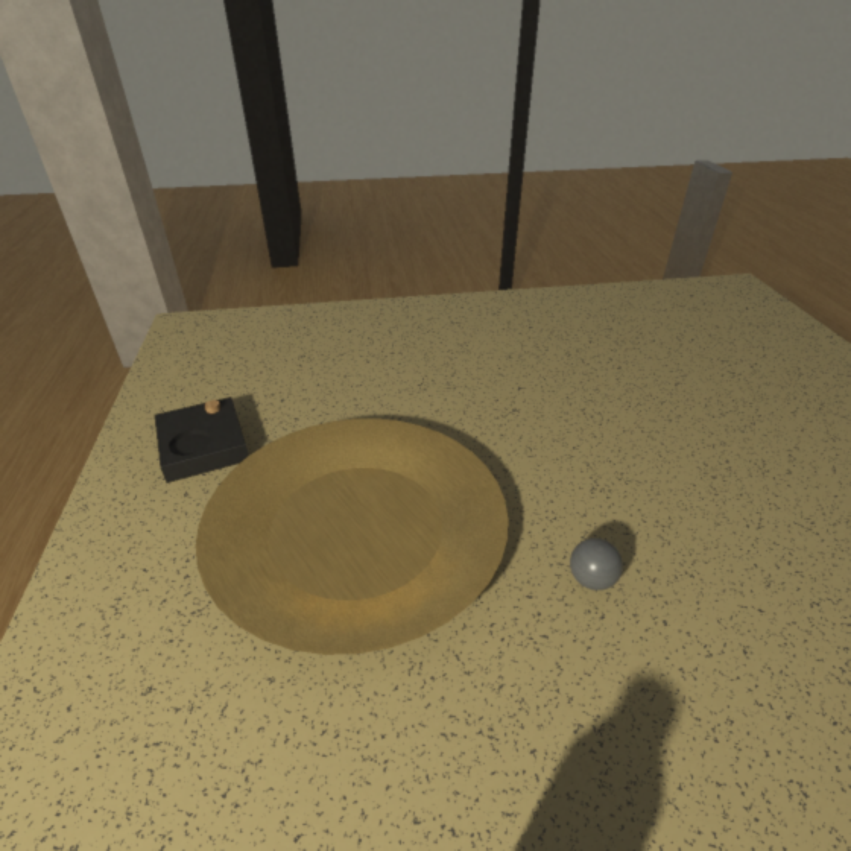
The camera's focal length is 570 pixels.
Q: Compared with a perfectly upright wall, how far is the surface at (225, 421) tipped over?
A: 90 deg
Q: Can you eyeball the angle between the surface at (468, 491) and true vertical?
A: 69 deg
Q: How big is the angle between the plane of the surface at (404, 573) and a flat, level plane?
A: 1 deg
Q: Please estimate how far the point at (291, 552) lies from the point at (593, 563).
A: 241 mm
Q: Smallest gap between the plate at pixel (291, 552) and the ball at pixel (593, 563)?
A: 50 mm
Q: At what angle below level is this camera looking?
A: 39 deg
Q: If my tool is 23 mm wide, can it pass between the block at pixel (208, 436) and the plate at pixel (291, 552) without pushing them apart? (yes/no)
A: no
